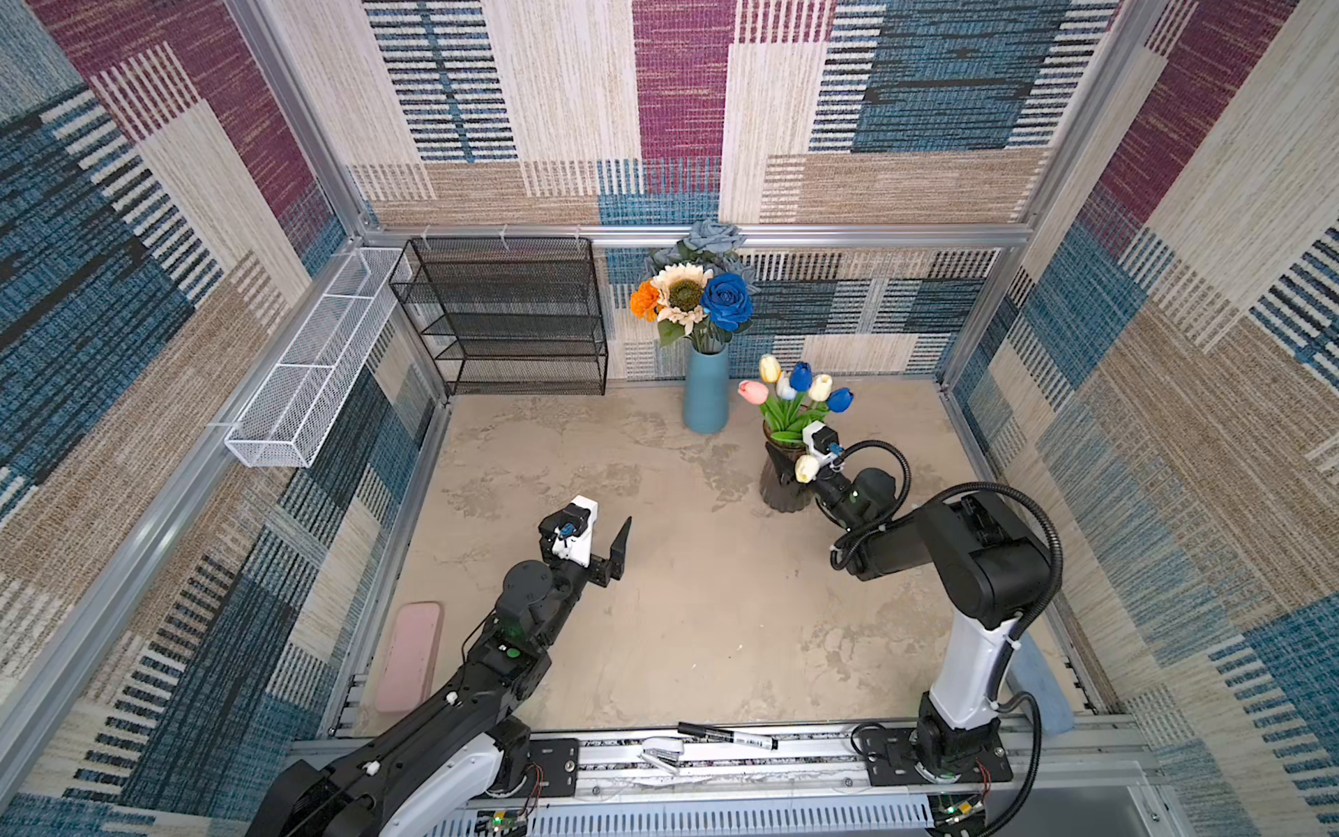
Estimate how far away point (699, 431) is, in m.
1.148
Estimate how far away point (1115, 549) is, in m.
0.811
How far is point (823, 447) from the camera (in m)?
0.787
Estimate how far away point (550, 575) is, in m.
0.616
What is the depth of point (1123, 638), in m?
0.804
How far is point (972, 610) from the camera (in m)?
0.536
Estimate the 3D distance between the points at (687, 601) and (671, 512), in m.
0.180
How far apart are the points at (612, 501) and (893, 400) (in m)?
0.688
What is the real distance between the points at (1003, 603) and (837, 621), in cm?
38.9
